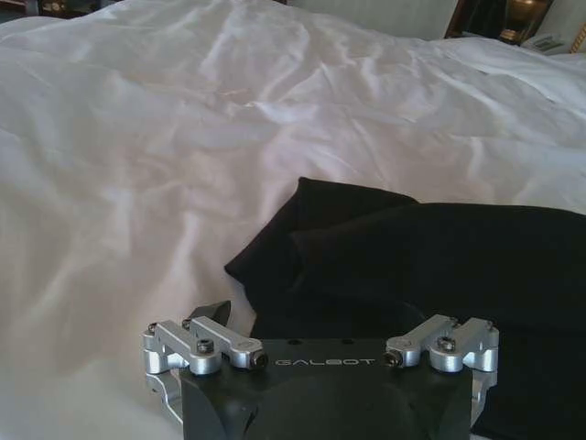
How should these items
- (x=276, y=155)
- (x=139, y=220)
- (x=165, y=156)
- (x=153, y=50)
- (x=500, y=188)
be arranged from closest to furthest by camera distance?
(x=139, y=220), (x=165, y=156), (x=276, y=155), (x=500, y=188), (x=153, y=50)

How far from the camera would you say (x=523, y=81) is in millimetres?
980

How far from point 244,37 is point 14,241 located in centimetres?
69.8

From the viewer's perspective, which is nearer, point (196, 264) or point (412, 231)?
point (196, 264)

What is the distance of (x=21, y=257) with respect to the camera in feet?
0.685

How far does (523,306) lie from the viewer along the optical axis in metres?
0.249

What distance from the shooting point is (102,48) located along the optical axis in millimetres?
507

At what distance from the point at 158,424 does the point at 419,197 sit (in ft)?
0.965

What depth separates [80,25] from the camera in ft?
1.814

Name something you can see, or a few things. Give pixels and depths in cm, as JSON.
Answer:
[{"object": "black fabric", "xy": [413, 257], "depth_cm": 25.4}]

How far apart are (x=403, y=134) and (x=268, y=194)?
27.0cm

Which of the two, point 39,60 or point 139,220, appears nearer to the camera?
point 139,220

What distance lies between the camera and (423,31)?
11.001 feet

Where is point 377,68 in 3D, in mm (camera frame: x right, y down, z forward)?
(182, -341, 785)

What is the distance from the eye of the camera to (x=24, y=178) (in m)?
0.259

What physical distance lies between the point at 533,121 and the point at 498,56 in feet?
2.019

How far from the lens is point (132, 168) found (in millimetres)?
309

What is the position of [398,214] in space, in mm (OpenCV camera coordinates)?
(75, -7, 260)
